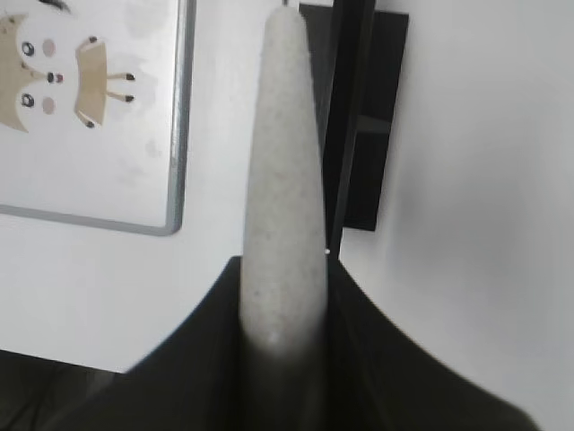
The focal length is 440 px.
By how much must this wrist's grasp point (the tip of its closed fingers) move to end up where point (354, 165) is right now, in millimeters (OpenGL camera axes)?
(52, 51, -217)

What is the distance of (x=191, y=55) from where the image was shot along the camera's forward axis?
0.340 m

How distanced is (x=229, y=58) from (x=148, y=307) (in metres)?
0.221

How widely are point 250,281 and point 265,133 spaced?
3.7 centimetres

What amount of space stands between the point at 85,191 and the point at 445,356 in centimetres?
32.7

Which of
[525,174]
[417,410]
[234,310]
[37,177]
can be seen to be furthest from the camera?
[37,177]

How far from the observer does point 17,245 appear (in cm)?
38.8

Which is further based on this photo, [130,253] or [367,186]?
[130,253]

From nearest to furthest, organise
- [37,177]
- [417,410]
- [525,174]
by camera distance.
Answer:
[417,410]
[525,174]
[37,177]

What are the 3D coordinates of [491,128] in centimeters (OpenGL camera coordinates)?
(15.0, 5.2, -32.8)

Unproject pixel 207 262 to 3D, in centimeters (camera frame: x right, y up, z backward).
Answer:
(-6.9, -5.4, -37.2)

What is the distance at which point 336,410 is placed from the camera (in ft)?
0.276

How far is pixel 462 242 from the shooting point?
0.346 meters

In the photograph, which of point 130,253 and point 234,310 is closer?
point 234,310

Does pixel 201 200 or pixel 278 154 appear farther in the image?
pixel 201 200

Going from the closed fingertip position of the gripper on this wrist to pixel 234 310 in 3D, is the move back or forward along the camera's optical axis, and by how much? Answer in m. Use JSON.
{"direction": "back", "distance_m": 0.031}

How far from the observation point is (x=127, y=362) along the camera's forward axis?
15.63 inches

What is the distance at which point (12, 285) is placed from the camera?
0.396 metres

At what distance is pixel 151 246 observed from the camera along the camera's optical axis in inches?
14.76

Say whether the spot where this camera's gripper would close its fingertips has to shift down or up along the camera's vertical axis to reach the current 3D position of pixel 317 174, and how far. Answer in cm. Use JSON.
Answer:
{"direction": "up", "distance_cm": 3.1}

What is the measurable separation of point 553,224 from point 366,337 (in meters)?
0.318

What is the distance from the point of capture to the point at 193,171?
1.178ft

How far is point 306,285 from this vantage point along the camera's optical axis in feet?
0.301

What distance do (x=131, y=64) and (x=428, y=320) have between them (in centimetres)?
31.1

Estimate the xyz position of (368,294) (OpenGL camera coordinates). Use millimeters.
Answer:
(65, -78, -363)

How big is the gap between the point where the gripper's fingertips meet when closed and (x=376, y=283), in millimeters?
253
